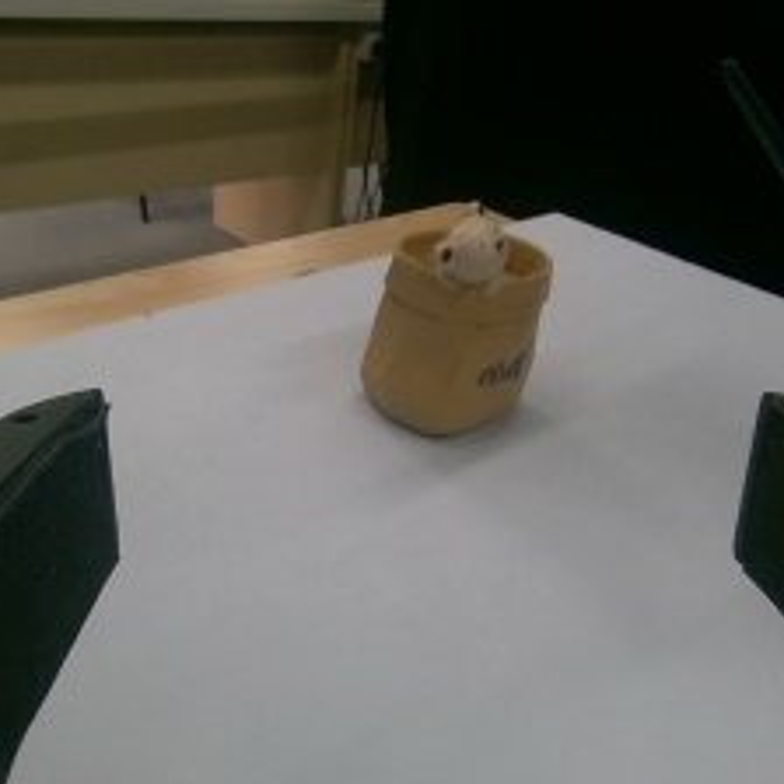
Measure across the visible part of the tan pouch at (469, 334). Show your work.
Actual size ≈ 7.6 cm
Endpoints: (380, 310), (535, 353)
Size in pixels = √((535 - 380)² + (353 - 310)²) = 161 px
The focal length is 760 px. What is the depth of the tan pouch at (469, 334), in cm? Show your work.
Depth = focal length × actual size / size in pixels = 760 × 7.6 / 161 = 35.9 cm
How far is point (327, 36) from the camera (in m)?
1.745
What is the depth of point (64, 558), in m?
0.090
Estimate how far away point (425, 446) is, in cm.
35.0
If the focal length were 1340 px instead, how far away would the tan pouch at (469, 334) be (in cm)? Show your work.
Depth = focal length × actual size / size in pixels = 1340 × 7.6 / 161 = 63.3 cm
